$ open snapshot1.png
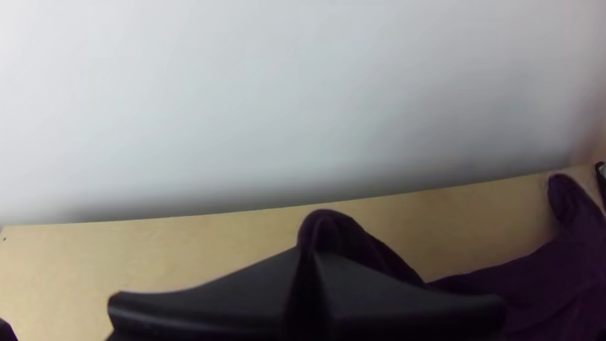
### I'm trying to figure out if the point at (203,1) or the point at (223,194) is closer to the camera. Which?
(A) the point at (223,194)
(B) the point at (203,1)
(B) the point at (203,1)

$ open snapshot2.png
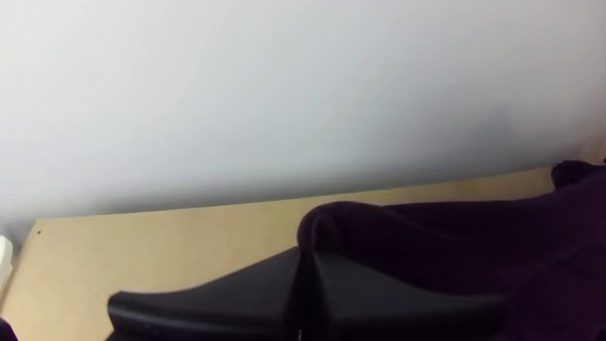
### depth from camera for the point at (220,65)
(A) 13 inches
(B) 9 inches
(A) 13 inches

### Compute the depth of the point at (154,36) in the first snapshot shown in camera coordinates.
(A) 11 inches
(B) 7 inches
(A) 11 inches

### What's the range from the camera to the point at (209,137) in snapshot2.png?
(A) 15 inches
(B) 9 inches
(A) 15 inches

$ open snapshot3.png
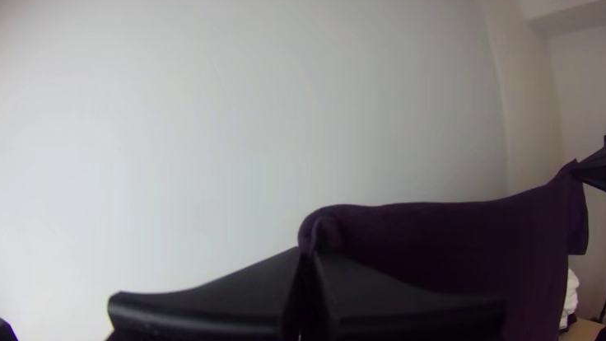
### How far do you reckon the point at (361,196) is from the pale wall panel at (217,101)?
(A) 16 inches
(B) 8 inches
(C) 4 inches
(A) 16 inches

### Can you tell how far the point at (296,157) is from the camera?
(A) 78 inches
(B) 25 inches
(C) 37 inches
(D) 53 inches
(B) 25 inches

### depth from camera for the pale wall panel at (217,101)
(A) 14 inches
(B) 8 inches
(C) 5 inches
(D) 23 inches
(D) 23 inches

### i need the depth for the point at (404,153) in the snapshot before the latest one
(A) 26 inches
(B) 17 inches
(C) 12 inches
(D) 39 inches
(B) 17 inches

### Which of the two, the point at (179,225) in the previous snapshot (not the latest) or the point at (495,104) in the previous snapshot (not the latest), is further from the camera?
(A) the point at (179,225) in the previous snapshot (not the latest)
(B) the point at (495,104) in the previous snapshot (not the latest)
(B) the point at (495,104) in the previous snapshot (not the latest)

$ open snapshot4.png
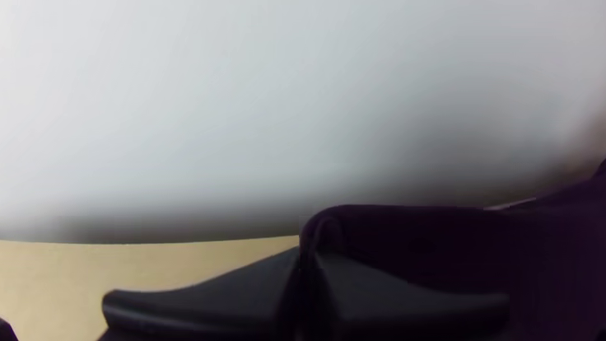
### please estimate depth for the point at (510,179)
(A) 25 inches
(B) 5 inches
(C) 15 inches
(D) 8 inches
(C) 15 inches

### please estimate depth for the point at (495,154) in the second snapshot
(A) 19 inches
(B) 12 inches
(A) 19 inches

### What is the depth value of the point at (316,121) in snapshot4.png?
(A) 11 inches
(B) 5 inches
(A) 11 inches

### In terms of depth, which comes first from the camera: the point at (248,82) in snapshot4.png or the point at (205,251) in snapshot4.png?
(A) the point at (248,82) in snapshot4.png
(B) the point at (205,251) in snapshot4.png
(B) the point at (205,251) in snapshot4.png

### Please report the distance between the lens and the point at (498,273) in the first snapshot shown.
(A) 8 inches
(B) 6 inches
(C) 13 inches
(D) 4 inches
(A) 8 inches

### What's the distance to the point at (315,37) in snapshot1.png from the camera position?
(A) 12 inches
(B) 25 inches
(A) 12 inches

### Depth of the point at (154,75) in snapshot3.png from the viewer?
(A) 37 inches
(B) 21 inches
(B) 21 inches

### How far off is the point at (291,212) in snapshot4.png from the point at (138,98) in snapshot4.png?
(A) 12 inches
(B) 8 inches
(B) 8 inches

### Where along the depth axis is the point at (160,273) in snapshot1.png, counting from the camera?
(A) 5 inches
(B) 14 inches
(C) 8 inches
(C) 8 inches

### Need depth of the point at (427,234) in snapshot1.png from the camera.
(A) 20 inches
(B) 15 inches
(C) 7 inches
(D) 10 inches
(D) 10 inches

